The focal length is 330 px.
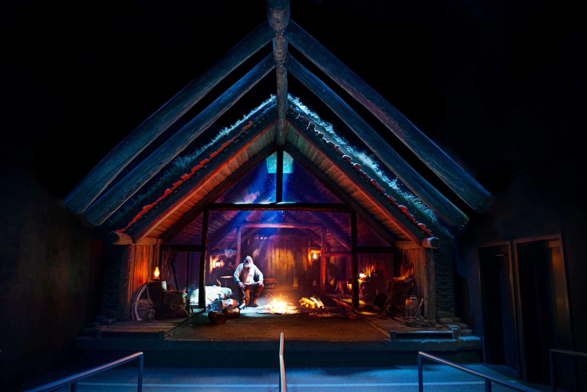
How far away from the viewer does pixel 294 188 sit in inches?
443

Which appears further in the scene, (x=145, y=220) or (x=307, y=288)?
(x=307, y=288)

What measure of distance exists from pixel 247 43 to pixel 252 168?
16.9ft

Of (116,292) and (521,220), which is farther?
(116,292)

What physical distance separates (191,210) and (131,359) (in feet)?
19.7

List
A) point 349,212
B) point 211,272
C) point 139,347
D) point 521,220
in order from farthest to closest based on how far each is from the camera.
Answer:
1. point 211,272
2. point 349,212
3. point 139,347
4. point 521,220

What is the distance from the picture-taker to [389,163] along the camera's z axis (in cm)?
577

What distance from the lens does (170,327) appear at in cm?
630

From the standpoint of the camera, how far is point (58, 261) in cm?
545

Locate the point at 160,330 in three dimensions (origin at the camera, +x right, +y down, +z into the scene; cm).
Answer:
(-239, 242, 596)

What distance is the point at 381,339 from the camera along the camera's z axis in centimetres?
597

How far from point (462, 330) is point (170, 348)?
5330mm

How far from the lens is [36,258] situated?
493 cm

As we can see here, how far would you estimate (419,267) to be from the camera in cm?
708

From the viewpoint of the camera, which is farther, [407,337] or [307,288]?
[307,288]

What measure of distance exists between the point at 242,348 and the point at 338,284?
24.1ft

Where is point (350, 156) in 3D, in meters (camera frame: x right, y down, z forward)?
(1.10, -0.77, 6.43)

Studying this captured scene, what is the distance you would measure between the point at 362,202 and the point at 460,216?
8.71 feet

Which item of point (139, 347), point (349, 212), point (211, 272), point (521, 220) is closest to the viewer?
point (521, 220)

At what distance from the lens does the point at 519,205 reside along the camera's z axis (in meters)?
4.89

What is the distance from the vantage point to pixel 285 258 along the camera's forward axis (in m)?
15.3

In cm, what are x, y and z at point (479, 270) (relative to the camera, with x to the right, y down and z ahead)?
(334, 135, 596)

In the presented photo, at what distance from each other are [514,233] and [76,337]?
7.49m
